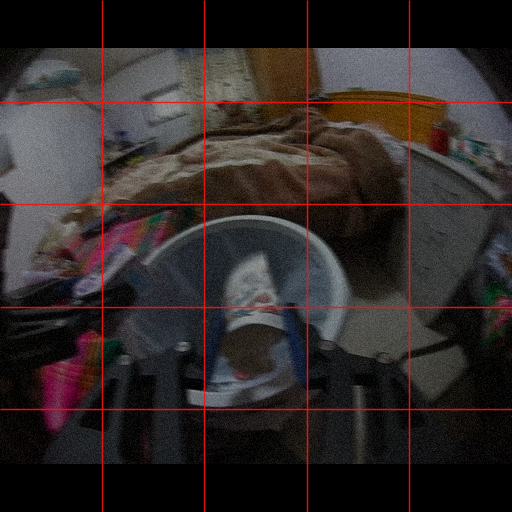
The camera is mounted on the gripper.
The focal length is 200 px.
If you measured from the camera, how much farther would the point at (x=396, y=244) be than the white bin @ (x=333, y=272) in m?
Roughly 0.454 metres.
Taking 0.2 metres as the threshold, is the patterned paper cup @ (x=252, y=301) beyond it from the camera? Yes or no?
no
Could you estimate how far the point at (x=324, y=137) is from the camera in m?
0.660 metres.
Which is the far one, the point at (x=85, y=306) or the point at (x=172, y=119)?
That would be the point at (x=172, y=119).
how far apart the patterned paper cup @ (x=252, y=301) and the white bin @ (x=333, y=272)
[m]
Roughly 0.099 metres.
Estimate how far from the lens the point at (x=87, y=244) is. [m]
About 0.364 metres.
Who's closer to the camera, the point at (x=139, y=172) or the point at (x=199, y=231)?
The point at (x=199, y=231) is the nearer one.
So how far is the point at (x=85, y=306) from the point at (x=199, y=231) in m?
Best guess: 0.204 metres.
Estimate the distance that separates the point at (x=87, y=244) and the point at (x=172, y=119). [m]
~2.522 metres
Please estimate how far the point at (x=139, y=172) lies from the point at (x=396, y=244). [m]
Best guess: 1.594 metres.
